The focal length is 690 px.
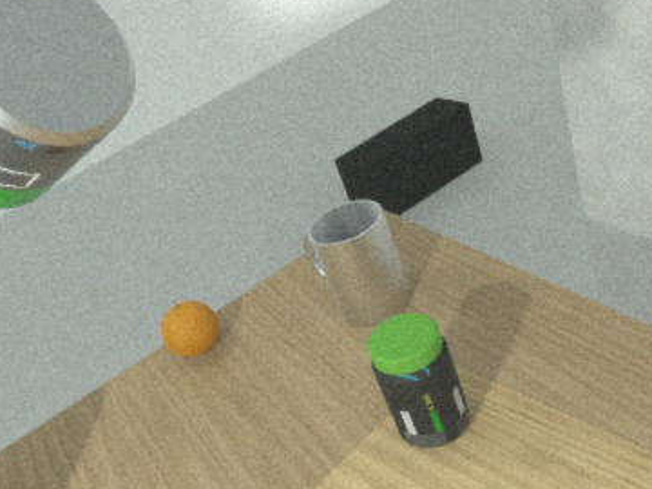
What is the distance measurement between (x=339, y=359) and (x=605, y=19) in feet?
1.89

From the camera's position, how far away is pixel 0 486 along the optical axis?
0.70 metres

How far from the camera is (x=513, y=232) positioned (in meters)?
2.37

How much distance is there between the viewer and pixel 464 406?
1.780 feet

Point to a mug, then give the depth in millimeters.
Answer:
(359, 263), 666 millimeters

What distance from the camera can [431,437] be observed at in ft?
1.75

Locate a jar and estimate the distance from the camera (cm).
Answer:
(419, 381), 50.4 cm

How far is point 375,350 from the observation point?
51.6 cm

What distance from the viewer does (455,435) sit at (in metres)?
0.54

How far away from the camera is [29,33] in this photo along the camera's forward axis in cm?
27.2

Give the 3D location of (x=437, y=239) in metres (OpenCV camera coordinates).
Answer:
(0.128, -0.004, 0.799)

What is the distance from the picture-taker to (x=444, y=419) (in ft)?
1.73

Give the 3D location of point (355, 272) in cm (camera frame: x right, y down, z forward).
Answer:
(2.9, 2.8, 67.1)

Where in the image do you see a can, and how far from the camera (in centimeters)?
(20,86), 26.5 centimeters
